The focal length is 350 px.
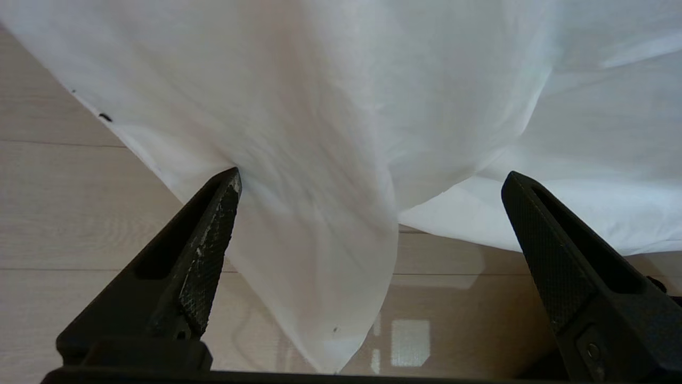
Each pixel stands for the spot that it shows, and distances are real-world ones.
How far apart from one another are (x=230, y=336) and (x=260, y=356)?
0.05 meters

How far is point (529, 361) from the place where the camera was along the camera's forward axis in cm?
59.4

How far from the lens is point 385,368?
0.55 meters

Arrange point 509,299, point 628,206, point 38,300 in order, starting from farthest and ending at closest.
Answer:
point 509,299
point 38,300
point 628,206

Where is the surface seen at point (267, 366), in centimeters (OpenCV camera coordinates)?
(-11.0, 25.8, 52.0)

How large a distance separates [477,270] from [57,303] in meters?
0.66

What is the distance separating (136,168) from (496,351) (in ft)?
2.19

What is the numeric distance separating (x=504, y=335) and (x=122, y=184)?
2.234 ft

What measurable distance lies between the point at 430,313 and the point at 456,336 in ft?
0.20

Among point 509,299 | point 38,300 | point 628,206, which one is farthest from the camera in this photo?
point 509,299

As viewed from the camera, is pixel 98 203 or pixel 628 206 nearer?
pixel 628 206

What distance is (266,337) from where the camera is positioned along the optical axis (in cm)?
53.3

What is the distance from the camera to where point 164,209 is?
54.6cm

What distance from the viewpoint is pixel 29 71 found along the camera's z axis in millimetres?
554

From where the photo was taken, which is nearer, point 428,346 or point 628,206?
point 628,206

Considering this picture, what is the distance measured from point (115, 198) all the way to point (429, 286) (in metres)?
0.53

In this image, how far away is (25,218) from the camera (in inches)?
20.18

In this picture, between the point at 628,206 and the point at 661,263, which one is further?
the point at 661,263

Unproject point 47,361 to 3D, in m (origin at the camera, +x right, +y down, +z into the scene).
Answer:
(-0.409, 0.231, 0.481)

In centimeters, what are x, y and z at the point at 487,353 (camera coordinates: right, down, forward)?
(24.9, 26.8, 58.3)

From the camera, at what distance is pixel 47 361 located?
481 mm

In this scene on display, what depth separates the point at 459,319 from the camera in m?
0.59

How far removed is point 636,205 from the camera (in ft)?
0.98
